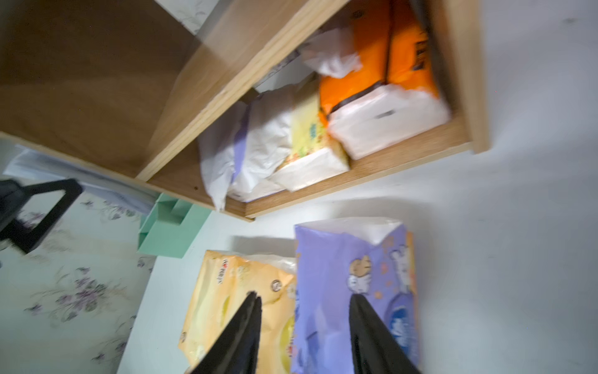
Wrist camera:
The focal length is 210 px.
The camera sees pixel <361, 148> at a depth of 214 millimetres.
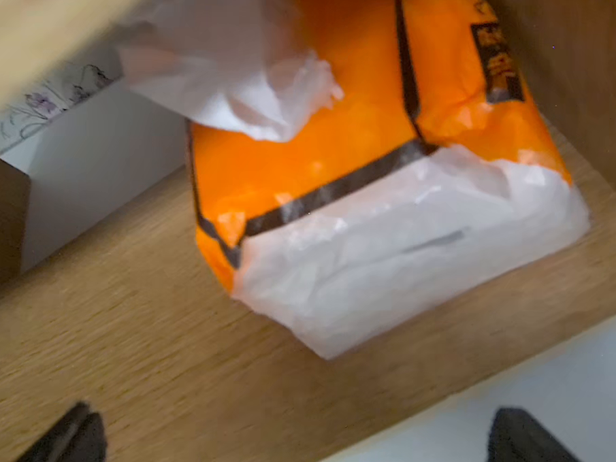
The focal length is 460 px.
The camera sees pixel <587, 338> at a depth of 148 millimetres.
